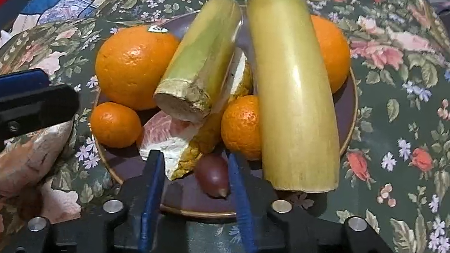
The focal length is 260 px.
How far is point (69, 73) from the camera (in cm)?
23.6
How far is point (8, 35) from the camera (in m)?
0.598
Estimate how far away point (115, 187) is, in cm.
15.3
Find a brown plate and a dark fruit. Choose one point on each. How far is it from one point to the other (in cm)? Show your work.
Brown plate: pixel (184, 198), depth ≈ 13.4 cm
Dark fruit: pixel (212, 172), depth ≈ 13.1 cm
Offset in the image plane ≈ 2.2 cm
Depth offset = 13.4 - 13.1 = 0.3 cm
Distance = sqrt(offset in the image plane^2 + depth offset^2) = sqrt(2.2^2 + 0.3^2) = 2.2 cm
